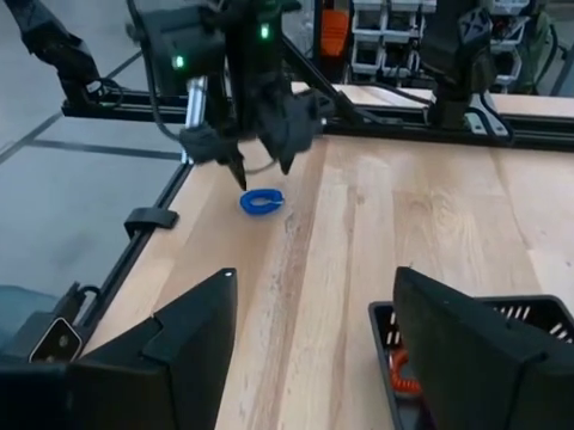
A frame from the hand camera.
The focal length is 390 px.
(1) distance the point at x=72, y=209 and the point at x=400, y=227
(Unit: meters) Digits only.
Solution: 1.72
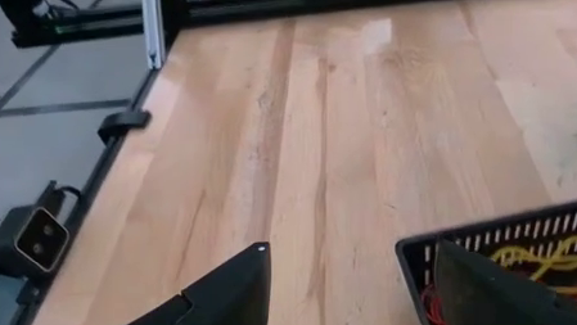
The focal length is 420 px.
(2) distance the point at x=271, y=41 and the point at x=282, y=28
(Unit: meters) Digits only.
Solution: 0.04
